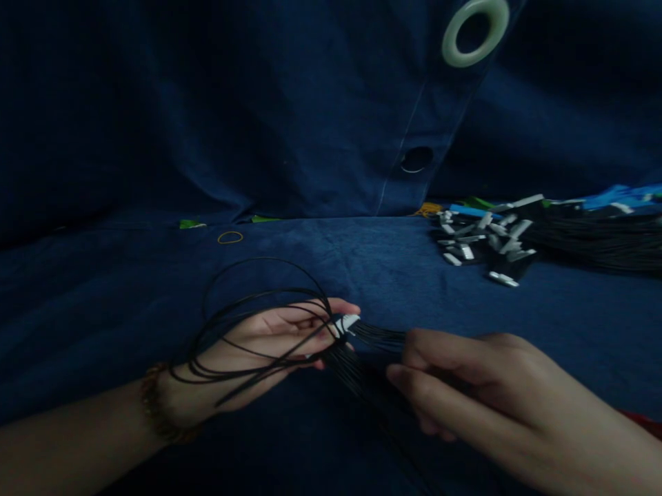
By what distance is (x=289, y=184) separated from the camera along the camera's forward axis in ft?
1.200

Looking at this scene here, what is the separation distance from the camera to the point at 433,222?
458 millimetres

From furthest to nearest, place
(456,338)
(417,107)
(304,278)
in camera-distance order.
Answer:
(417,107) → (304,278) → (456,338)

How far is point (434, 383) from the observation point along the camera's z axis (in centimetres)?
11.7

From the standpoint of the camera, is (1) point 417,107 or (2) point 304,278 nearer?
(2) point 304,278

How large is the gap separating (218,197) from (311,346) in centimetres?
38.2

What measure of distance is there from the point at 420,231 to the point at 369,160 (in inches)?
7.27

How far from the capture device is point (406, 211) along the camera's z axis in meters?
0.439

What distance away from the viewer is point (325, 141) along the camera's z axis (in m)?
0.333

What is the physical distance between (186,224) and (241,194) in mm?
137

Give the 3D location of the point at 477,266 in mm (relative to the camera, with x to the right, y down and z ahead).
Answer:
(197, 35, 331)

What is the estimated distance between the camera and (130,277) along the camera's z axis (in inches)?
10.31

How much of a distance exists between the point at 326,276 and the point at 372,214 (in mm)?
210

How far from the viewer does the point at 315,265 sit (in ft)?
1.038

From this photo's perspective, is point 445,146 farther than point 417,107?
Yes

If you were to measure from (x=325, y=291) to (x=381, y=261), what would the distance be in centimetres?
11.0

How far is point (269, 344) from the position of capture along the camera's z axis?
13.6cm

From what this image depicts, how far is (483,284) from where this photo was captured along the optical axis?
0.299 meters

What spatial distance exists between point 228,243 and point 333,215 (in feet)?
0.674

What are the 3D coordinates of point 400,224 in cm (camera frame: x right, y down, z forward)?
(12.8, -6.0, 43.8)

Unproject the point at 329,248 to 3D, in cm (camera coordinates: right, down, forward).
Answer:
(-0.3, 0.1, 35.6)

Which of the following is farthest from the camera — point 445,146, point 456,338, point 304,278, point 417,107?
point 445,146
